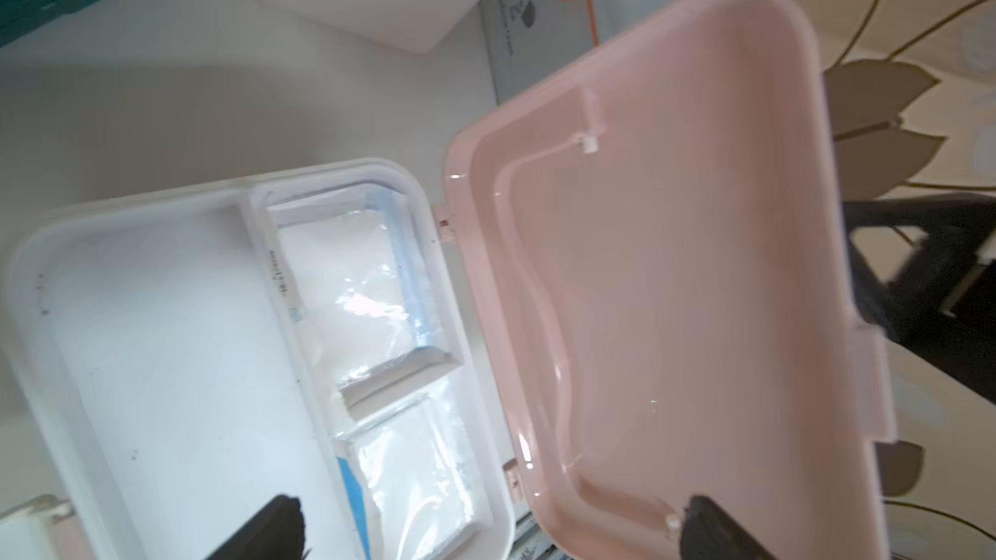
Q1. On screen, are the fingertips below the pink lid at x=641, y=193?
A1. Yes.

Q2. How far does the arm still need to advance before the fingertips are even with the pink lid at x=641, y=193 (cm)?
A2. Approximately 9.5 centimeters.

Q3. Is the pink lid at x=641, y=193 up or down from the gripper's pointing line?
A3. Up.

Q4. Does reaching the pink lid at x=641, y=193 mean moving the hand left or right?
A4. Right.

